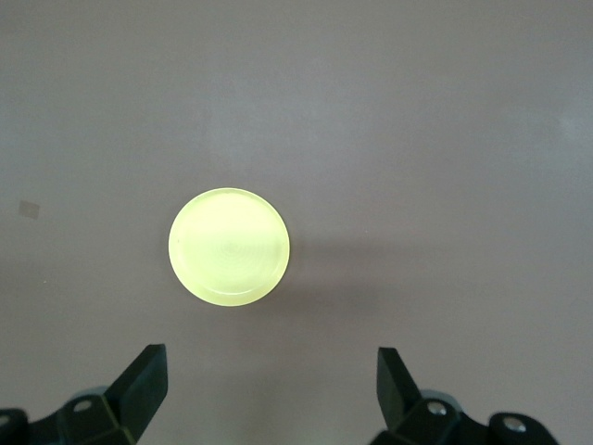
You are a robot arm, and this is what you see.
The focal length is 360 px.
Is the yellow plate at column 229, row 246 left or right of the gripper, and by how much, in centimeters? 9.5 cm to the left
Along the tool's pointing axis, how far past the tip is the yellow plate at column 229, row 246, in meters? 0.402 m
